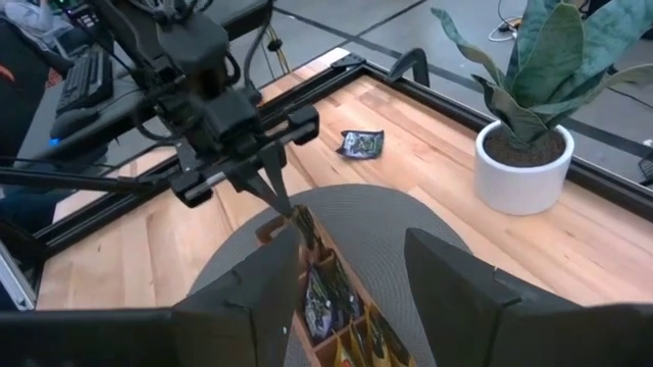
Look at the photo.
In the pointing direction, the distance still to close between the jaws and the white pot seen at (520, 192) is 240 millimeters.
The horizontal offset in the image from the tool tip to the white pot is 205 millimeters to the right.
